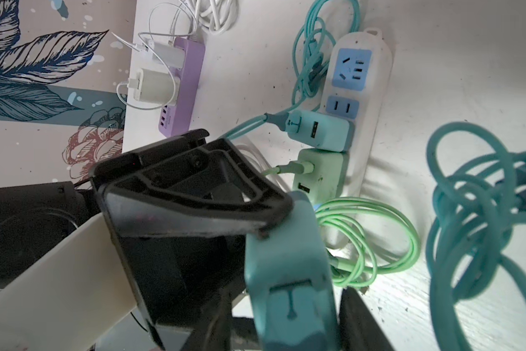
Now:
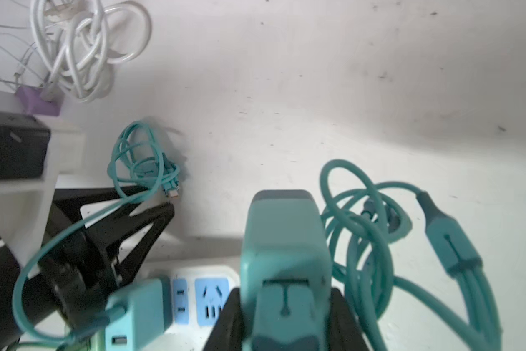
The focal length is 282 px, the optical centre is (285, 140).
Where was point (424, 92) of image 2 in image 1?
out of view
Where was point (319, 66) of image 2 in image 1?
out of view
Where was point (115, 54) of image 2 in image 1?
out of view
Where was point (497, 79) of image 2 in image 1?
out of view
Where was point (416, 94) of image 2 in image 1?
out of view
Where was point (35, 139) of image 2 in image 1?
moved
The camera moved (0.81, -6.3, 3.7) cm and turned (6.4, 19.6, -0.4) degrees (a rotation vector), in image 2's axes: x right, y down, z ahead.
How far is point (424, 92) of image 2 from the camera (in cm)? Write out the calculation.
In image 1: out of view, so can't triangulate
Depth ≈ 21.1 cm
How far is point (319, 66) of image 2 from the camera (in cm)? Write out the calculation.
In image 1: out of view, so can't triangulate
Depth ≈ 24.6 cm
